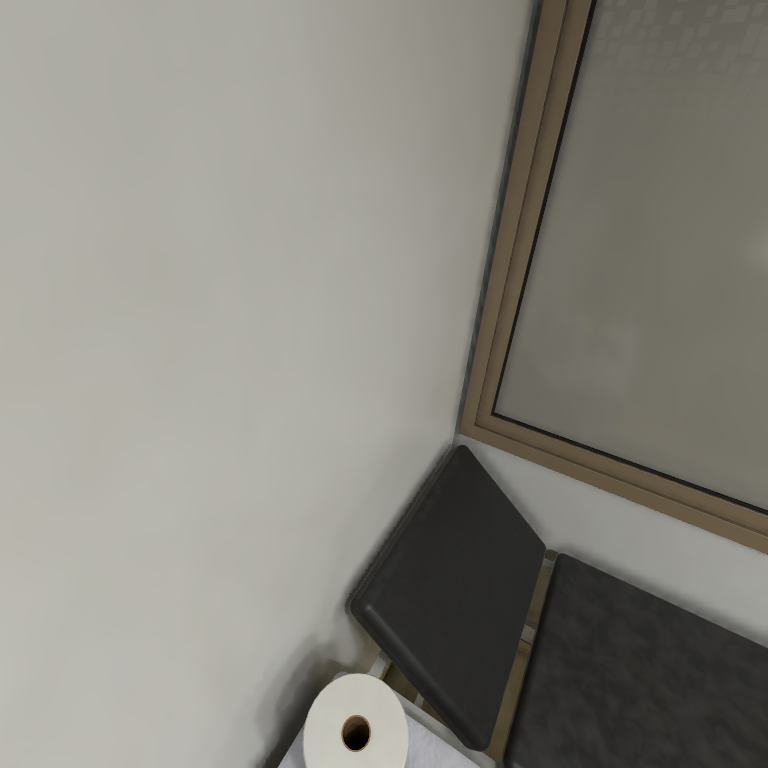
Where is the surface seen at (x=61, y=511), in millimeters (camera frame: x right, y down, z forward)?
(-219, 87, 281)

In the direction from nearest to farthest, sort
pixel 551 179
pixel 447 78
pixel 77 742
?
pixel 77 742, pixel 447 78, pixel 551 179

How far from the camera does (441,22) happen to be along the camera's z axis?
0.49m

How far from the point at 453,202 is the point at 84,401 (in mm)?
618

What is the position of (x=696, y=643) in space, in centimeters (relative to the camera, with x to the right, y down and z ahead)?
(79.0, 65.6, 104.5)

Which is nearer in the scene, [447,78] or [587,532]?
[447,78]

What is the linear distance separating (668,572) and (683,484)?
0.32 m

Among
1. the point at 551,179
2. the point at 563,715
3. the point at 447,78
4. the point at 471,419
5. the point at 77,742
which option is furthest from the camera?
the point at 471,419

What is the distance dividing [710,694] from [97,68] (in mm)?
1465

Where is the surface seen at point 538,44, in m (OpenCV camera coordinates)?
(0.273, -0.600, 0.732)

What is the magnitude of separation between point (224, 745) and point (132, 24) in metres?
0.83

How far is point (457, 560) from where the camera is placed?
40.24 inches

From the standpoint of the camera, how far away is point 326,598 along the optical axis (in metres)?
0.78

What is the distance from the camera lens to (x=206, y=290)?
32.5 centimetres

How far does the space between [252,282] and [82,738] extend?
0.43 metres

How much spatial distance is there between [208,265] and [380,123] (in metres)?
0.27

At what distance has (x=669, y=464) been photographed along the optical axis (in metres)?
1.00

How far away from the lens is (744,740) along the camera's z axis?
888 mm

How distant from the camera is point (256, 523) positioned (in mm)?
492

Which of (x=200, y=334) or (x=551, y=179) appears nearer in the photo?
(x=200, y=334)

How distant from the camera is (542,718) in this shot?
0.91 meters

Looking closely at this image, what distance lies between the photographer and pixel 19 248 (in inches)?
8.50
